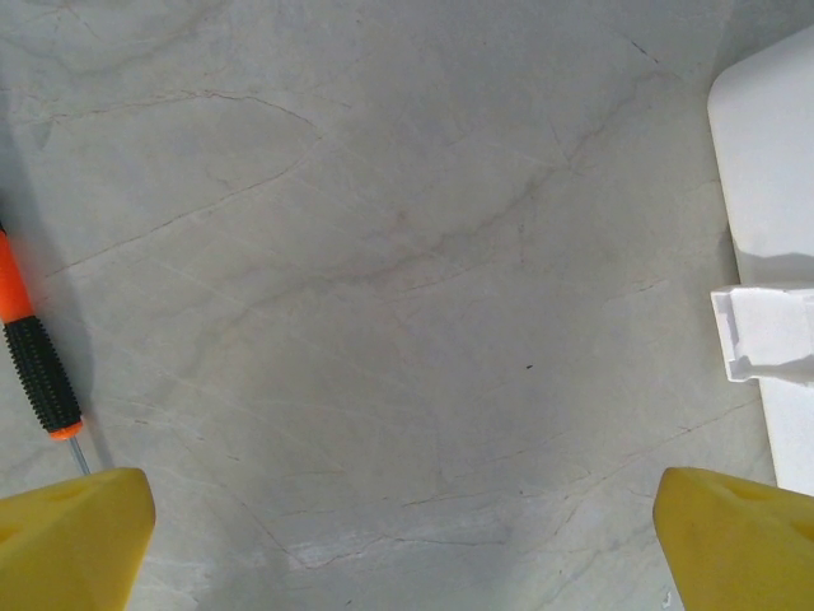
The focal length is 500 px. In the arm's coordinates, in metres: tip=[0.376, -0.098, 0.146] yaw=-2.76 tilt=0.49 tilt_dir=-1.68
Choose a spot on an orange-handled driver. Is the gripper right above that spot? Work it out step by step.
Orange-handled driver: at (46, 385)
Going straight down, the gripper lands at: (330, 382)
Error right in the image ≈ -0.105 m
Error up in the image ≈ 0.005 m
Image right, in the arm's axes = (cos(yaw), sin(yaw)) = (cos(-2.76), sin(-2.76)) = (-0.928, -0.372)
Image up, in the arm's axes = (-sin(yaw), cos(yaw)) = (0.372, -0.928)
Move = error right × image right + error up × image up = -0.105 × (-0.928, -0.372) + 0.005 × (0.372, -0.928) = (0.099, 0.034) m
Goal = tip + move = (0.376, -0.098) + (0.099, 0.034) = (0.475, -0.064) m
Length of the move = √(0.099² + 0.034²) = 0.105 m
Lined up (within 0.02 m)? 0.105 ≥ 0.02, so no
